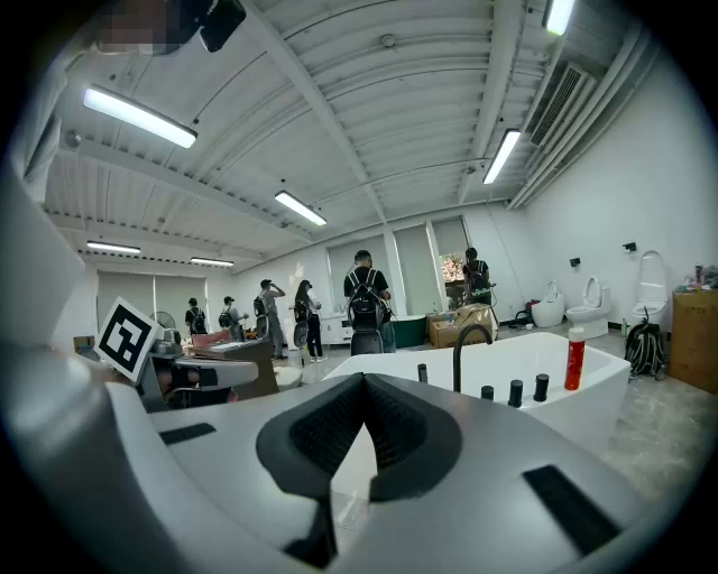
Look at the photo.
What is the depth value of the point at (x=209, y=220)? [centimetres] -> about 296.9 centimetres
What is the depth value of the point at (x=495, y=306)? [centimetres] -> about 361.2 centimetres
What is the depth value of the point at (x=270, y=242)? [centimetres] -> about 494.4 centimetres
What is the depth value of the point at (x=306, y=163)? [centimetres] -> about 233.5 centimetres
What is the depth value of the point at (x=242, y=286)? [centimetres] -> about 595.9 centimetres
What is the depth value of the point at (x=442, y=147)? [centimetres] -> about 222.6 centimetres
